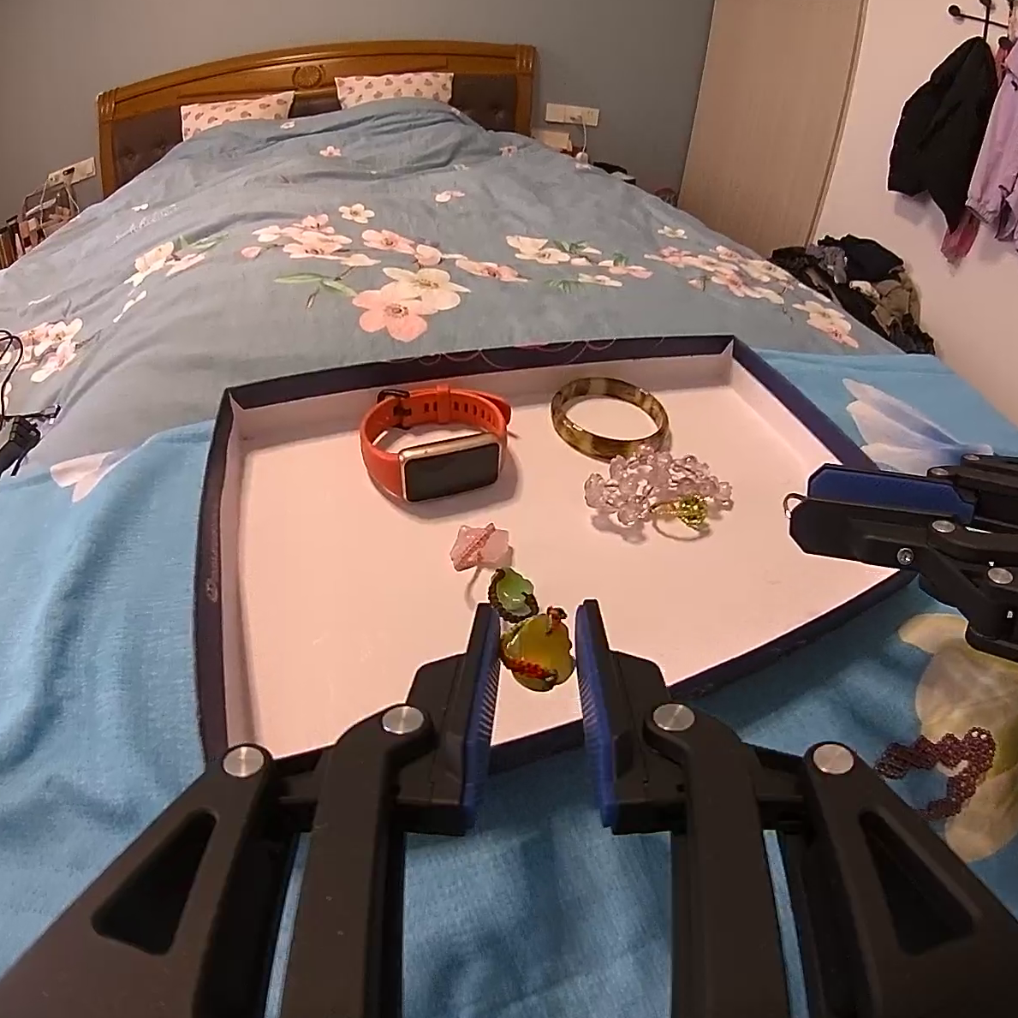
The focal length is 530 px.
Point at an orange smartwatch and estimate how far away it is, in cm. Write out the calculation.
Position in the image: (464, 463)
Edge pixels: (361, 449), (505, 437)
Apparent span = √((505 - 361)² + (449 - 437)²) = 144 px
Physical span ≈ 6.0 cm
Distance = focal length × physical span / apparent span = 530 × 6.0 / 144 = 22.1 cm
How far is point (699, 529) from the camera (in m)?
0.225
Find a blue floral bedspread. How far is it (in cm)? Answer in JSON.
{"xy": [378, 231], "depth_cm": 67.6}
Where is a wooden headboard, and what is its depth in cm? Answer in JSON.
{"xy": [492, 77], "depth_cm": 160.9}
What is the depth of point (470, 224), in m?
0.818
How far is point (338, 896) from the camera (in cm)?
4.3
